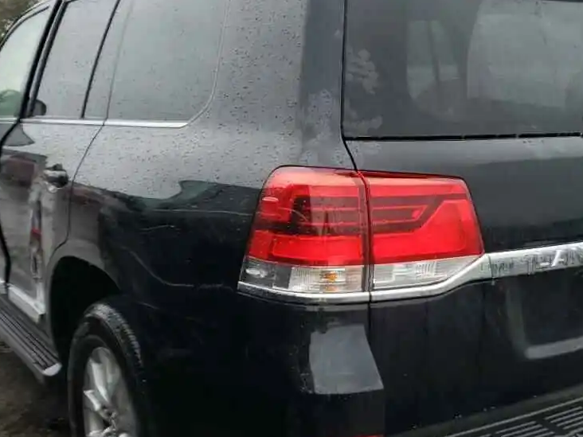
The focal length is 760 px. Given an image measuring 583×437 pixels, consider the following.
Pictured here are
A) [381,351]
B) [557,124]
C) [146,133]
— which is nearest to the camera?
[381,351]

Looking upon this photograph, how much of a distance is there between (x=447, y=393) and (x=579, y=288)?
0.48 metres

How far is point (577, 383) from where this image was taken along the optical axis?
2.04m

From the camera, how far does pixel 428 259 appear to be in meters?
1.73

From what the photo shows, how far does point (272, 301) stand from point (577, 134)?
0.96 meters

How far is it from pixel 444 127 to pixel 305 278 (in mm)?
518

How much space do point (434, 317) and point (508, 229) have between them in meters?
0.29

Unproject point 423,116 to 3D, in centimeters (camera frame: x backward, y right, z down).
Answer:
(-183, 32, -25)

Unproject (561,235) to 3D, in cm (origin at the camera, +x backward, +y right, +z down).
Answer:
(-191, 69, 4)

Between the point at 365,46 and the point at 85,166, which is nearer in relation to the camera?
the point at 365,46

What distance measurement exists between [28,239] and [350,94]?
1895mm

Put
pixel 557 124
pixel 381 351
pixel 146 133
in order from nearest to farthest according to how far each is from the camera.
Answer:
pixel 381 351 < pixel 557 124 < pixel 146 133

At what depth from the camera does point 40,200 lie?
296 cm

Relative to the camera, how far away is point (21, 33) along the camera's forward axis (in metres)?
3.98

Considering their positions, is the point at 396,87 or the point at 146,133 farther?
the point at 146,133

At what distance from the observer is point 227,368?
1851 mm

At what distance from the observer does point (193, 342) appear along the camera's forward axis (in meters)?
1.96

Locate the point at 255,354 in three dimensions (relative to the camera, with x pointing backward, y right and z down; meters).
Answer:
(-1.77, -0.08, 0.31)

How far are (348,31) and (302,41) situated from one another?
0.11m

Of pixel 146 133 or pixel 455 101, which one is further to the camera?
pixel 146 133

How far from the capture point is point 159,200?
6.97 feet

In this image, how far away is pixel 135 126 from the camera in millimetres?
2467

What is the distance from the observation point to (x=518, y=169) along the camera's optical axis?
1.86 meters
